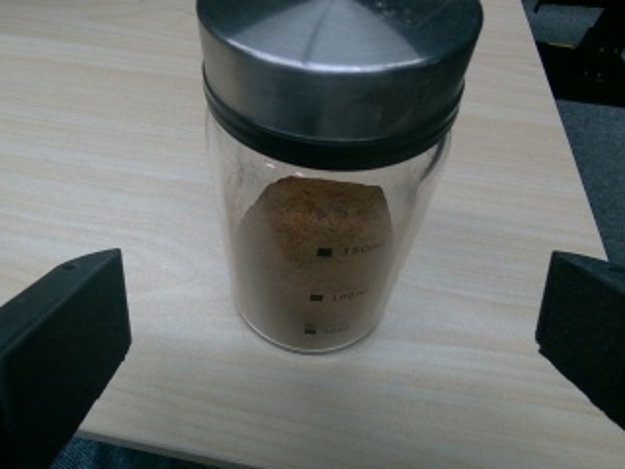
[request] Tell me the distance from the viewpoint to pixel (397, 161).
[reply] Around 8 cm.
[request] Tell me the distance from the viewpoint to pixel (418, 253).
[reply] Around 18 cm.
[request] Tell me the distance from the viewpoint to pixel (430, 305).
[reply] Around 16 cm.
[request] Tell me the distance from the viewpoint to pixel (172, 339).
[reply] Around 15 cm.
[request] Tell me the distance from the viewpoint to pixel (354, 198).
[reply] Around 9 cm.
[request] Tell me the distance from the viewpoint to pixel (133, 120).
[reply] Around 22 cm.
[request] So how far away from us is pixel (288, 296) in this picture?
[reply] Around 12 cm.
